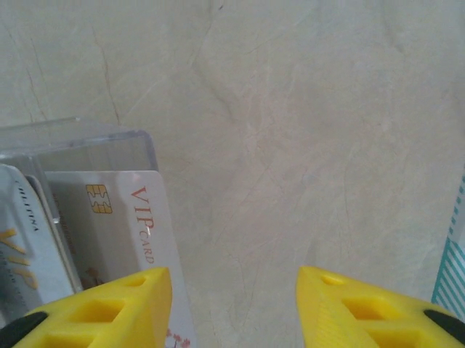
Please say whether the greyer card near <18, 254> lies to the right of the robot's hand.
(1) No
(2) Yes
(1)
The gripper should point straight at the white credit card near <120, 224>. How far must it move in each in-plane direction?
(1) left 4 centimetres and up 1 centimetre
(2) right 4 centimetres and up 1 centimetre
(1)
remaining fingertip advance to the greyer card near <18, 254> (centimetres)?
1 centimetre.
